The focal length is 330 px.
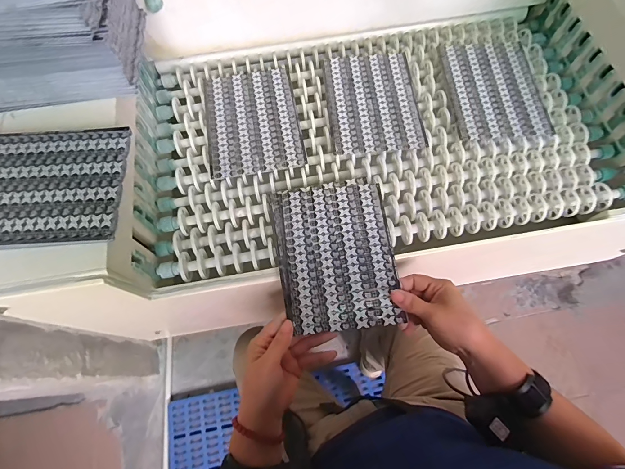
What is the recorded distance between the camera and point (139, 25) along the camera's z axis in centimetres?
47.0

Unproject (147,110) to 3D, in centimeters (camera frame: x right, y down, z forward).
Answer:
(-26.0, -19.5, 52.7)

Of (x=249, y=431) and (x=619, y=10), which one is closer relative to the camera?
(x=249, y=431)

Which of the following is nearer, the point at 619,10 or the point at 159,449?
the point at 619,10

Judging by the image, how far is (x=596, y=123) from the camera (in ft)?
1.771

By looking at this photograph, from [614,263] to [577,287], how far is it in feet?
0.716

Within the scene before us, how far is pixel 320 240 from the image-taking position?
0.447 meters

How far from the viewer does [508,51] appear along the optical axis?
0.573 metres

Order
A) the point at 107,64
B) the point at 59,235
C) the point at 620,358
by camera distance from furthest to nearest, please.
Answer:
1. the point at 620,358
2. the point at 107,64
3. the point at 59,235

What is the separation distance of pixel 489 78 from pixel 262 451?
0.636m

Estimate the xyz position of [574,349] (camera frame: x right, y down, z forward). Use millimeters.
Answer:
(1029, 453, 1303)

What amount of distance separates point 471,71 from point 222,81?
415 millimetres

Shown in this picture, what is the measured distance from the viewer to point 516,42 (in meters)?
0.580

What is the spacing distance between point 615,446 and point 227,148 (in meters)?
0.592

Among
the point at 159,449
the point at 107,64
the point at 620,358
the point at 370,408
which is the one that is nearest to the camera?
the point at 107,64

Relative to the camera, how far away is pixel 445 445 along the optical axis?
333 millimetres

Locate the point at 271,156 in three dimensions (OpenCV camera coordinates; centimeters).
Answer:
(-6.2, -11.7, 50.3)

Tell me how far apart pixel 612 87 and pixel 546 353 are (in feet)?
3.755

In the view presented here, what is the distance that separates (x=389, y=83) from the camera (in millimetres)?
553

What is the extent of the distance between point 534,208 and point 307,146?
1.138 ft

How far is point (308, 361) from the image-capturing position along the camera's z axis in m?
0.416

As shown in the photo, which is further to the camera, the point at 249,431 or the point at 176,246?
the point at 176,246

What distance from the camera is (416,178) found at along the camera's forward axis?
1.661 ft
